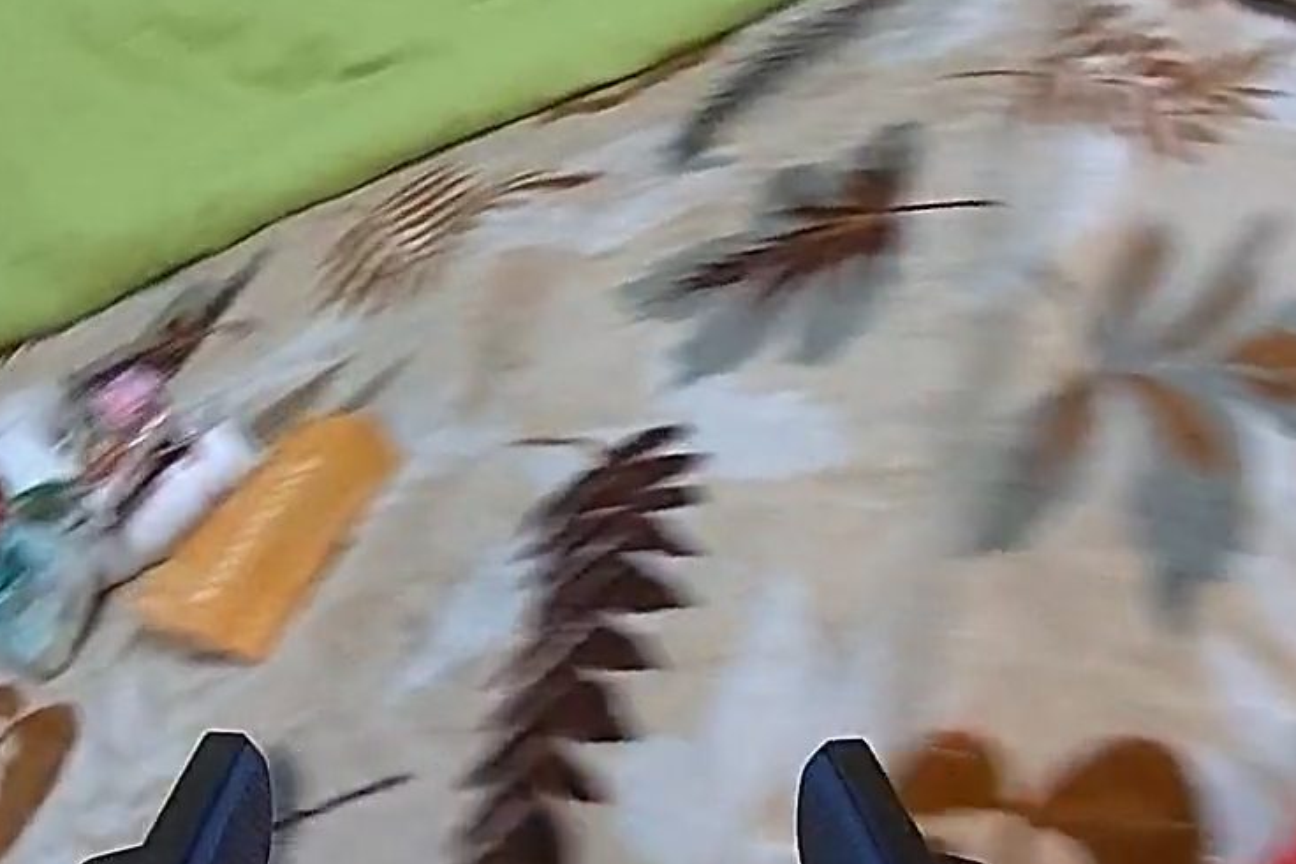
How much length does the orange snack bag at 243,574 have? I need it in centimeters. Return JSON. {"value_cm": 10.4}
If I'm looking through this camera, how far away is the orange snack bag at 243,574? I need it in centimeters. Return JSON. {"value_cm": 35.6}
